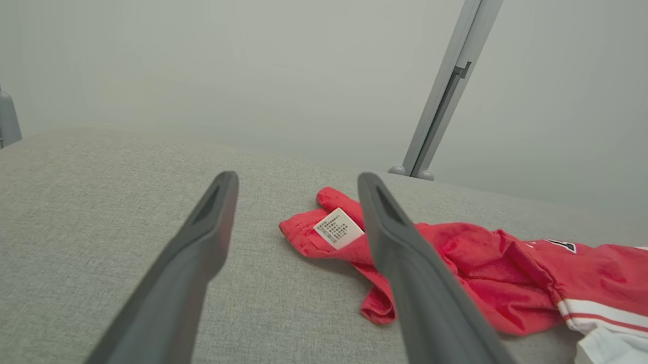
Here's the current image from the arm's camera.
[request] From this vantage point, how far off is the grey metal post at <464, 58>, in millimetres? Just the number.
[reply] 641
[request] Is point <549, 344> less than 400mm from the camera? Yes or no?
[reply] Yes
[request] Which is closest to the camera between point <373, 280> and point <319, 356>?
[reply] point <319, 356>
[request] Which of point <253, 37> and point <620, 356> is at the greater distance from the camera?
[reply] point <253, 37>
